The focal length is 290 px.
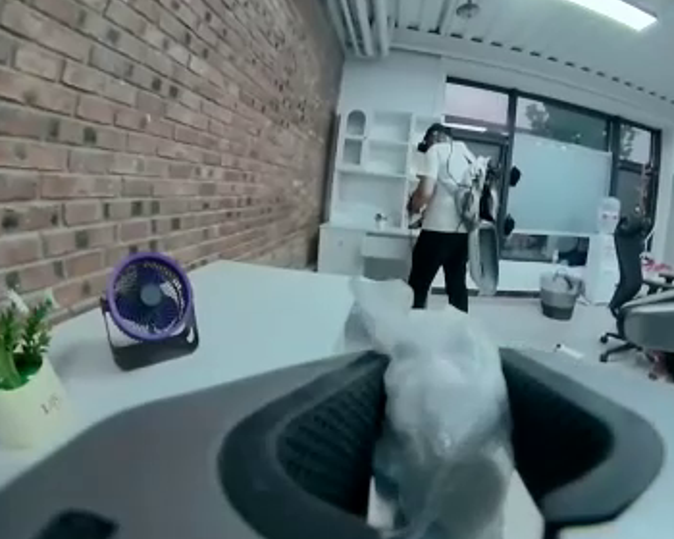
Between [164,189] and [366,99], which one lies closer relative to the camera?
[164,189]

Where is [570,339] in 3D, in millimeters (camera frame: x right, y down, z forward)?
(1833, 672, 1872)

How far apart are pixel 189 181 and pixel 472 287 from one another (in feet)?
9.258

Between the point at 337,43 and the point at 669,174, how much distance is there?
4617mm

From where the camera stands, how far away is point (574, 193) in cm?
272.1

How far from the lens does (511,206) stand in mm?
2929

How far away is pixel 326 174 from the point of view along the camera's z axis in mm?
2785

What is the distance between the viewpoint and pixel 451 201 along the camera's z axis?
5.185 feet

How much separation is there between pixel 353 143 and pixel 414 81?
94.3 cm

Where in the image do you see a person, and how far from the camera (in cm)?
[449,212], 160.6 cm

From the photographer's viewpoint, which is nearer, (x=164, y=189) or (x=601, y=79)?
(x=164, y=189)

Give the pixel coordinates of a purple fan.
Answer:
[151,297]

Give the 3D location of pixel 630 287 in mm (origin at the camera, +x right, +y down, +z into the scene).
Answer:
(2000, 235, 1378)

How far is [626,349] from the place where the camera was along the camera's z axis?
59.62 inches

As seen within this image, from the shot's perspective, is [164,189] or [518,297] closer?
[164,189]

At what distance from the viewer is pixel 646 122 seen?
6.931ft

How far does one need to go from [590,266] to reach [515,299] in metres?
1.074

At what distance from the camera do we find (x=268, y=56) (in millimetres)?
1241

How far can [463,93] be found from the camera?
8.834 feet
